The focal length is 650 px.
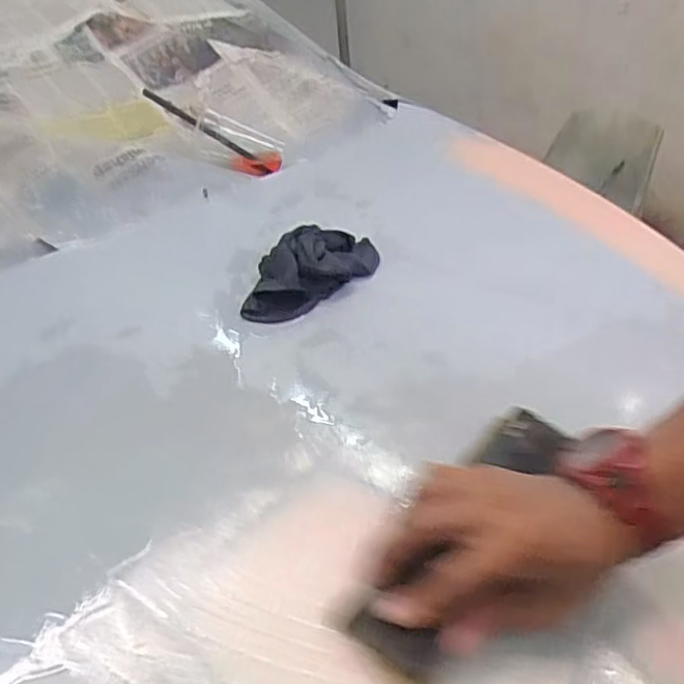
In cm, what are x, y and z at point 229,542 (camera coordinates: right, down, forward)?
(-7.6, 13.6, 43.9)

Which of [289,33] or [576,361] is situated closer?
[576,361]

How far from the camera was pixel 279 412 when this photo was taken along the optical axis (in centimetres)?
51.9

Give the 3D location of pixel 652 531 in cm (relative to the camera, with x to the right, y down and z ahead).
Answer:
(19.3, 11.7, 40.1)

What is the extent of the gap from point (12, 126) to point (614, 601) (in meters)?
0.809

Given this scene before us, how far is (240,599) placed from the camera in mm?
412

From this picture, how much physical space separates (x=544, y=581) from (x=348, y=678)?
0.129 meters

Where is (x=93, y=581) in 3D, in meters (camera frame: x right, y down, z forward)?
(-0.157, 0.152, 0.408)

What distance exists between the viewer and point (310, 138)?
3.233 ft

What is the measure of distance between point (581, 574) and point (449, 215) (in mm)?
535

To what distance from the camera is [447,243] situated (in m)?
0.771

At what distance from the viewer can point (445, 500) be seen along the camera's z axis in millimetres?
400

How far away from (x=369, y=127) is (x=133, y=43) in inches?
15.14

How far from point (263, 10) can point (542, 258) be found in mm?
808

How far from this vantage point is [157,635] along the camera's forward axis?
15.37 inches

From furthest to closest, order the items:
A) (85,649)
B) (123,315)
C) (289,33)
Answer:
(289,33)
(123,315)
(85,649)

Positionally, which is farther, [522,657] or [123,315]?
[123,315]

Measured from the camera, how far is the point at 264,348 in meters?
0.572

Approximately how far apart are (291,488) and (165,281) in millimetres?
286

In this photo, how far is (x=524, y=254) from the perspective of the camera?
0.795 m

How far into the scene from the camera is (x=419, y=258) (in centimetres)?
74.5

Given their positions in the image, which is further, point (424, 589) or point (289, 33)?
point (289, 33)

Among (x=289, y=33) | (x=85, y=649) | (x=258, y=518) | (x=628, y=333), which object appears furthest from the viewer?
(x=289, y=33)
